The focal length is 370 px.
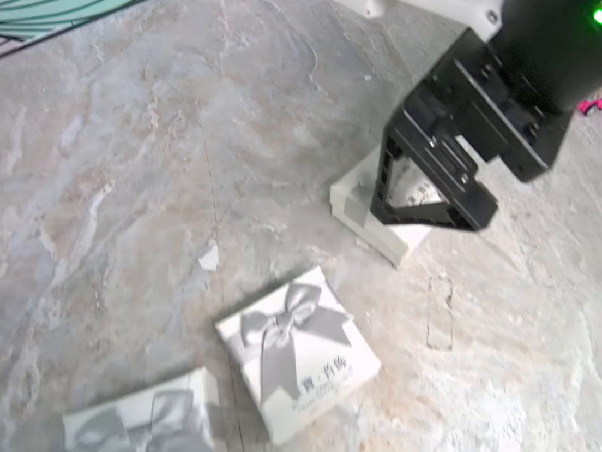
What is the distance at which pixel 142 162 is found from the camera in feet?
1.154

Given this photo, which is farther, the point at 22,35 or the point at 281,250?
the point at 22,35

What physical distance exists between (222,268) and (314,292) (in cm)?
9.0

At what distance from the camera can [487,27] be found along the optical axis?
0.519 feet

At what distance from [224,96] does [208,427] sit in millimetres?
296

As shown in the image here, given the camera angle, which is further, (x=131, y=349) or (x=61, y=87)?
(x=61, y=87)

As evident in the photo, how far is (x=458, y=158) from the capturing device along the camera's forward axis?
0.516 ft

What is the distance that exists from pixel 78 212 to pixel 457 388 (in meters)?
0.317

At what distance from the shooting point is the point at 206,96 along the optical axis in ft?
1.297

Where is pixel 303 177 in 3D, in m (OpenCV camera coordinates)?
(0.006, -0.038, 0.335)

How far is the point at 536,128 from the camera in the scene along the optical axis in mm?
151

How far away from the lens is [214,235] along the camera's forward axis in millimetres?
308

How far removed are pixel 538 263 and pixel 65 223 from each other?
381mm

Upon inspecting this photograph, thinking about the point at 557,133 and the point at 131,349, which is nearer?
the point at 557,133

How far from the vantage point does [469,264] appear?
28.1 cm

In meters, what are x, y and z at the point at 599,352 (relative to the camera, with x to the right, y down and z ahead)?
(0.222, 0.088, 0.236)

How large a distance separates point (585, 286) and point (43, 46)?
561mm

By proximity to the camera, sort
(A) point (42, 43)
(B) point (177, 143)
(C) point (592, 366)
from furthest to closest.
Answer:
(A) point (42, 43) > (B) point (177, 143) > (C) point (592, 366)

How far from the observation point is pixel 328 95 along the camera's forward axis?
1.285 ft

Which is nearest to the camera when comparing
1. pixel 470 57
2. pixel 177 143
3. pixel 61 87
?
pixel 470 57

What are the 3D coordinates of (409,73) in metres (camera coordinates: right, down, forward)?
(0.123, -0.156, 0.409)

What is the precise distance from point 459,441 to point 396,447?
4.2 cm

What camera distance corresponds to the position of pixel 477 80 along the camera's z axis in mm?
148
